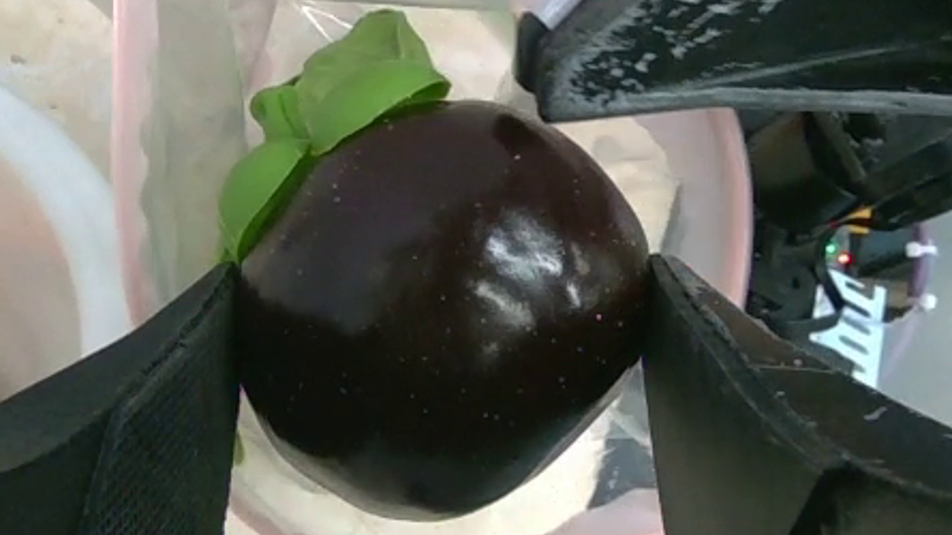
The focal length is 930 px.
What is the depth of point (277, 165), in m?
0.13
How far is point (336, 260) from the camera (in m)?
0.12
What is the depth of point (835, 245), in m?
0.49
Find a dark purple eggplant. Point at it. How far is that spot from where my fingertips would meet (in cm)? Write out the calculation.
Where the fingertips would meet: pixel (451, 281), depth ≈ 14.9 cm
Dark purple eggplant: pixel (439, 304), depth ≈ 11.6 cm
Ahead = object depth − fingertip depth = 11.6 − 14.9 = -3.3 cm
Right of the fingertips ≈ -0.2 cm
Down from the fingertips ≈ -0.1 cm
Total distance = √(ahead² + right² + down²) = √((-3.3)² + (-0.2)² + (-0.1)²) = 3.3 cm
